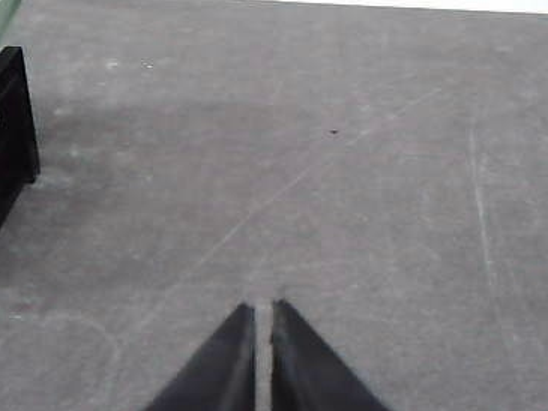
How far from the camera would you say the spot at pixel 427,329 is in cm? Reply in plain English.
Estimated at 31.0 cm.
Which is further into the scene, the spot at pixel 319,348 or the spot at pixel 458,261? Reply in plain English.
That's the spot at pixel 458,261.
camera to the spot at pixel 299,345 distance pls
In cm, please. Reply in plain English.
10.6 cm, roughly.
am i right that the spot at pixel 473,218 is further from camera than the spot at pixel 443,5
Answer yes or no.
No.
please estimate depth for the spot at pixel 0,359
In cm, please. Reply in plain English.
Roughly 28.0 cm.
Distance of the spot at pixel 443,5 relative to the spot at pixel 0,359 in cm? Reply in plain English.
Looks like 58.7 cm.
